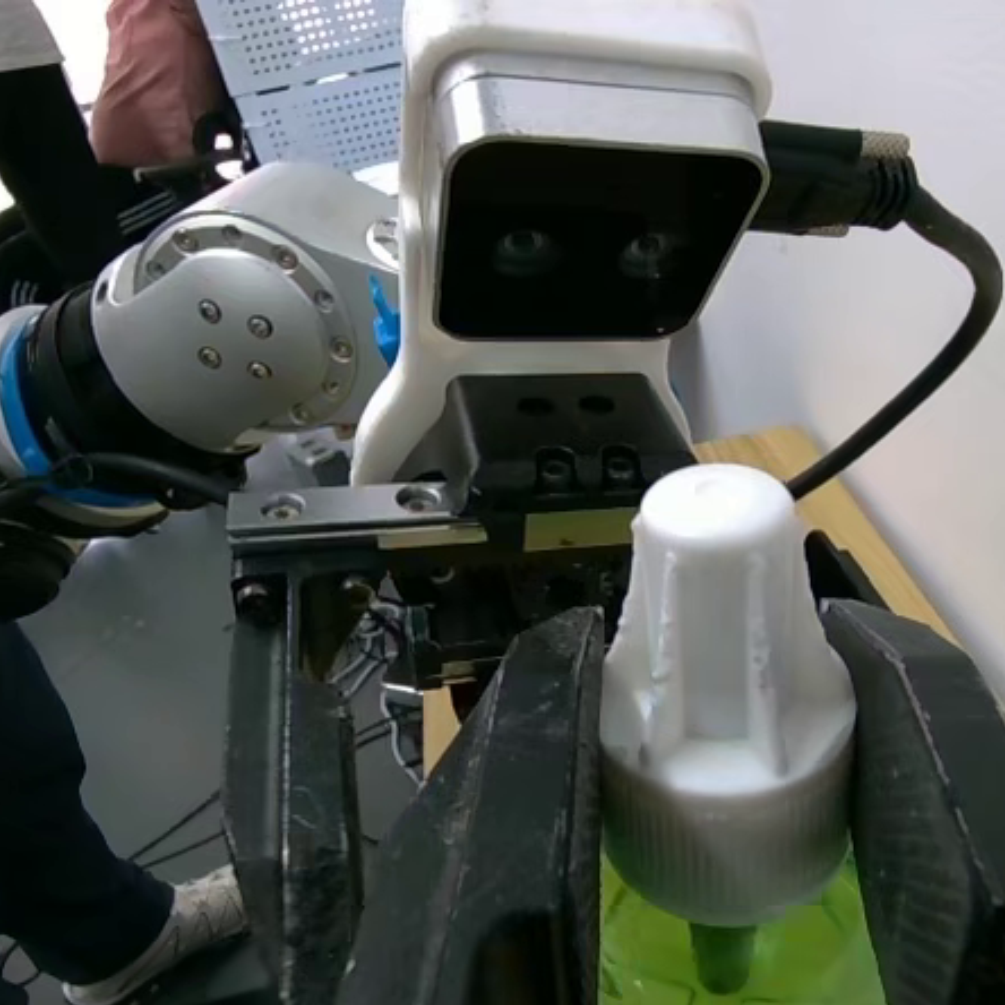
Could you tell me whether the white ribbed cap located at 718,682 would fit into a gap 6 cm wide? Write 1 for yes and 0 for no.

1

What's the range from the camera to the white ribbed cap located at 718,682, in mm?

78 mm

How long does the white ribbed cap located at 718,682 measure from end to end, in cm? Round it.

4 cm

